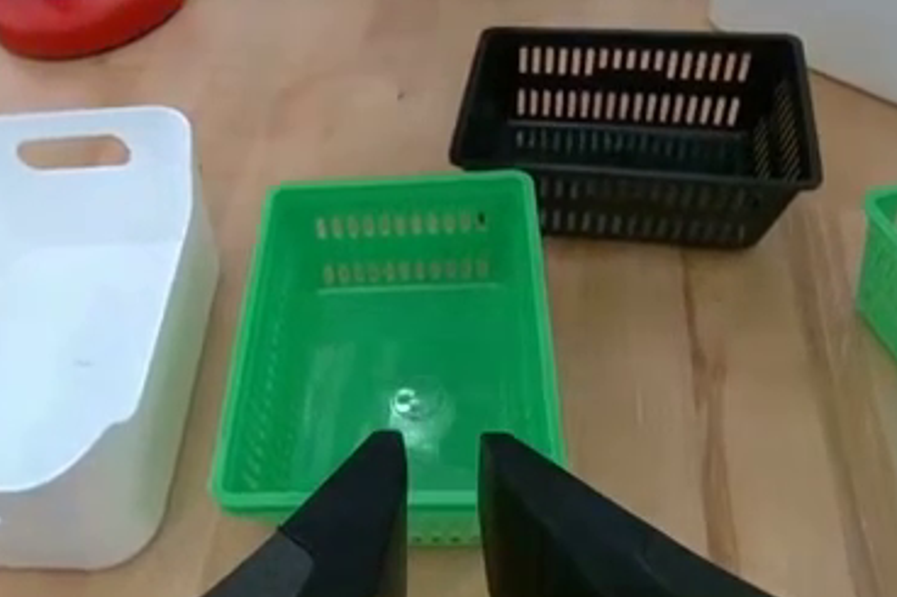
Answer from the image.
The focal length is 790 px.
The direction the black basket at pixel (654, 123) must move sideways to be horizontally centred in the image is left.
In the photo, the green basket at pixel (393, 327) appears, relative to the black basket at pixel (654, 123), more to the left.
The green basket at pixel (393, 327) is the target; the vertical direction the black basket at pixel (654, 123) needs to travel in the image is down.
